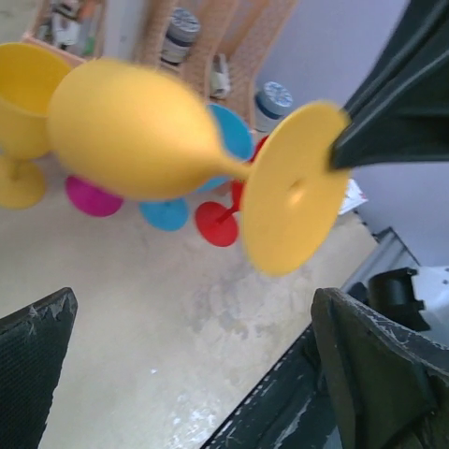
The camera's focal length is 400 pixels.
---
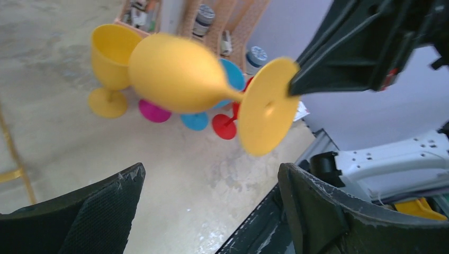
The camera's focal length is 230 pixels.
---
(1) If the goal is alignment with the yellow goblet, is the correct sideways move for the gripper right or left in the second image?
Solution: left
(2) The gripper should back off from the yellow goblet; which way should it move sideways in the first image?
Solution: right
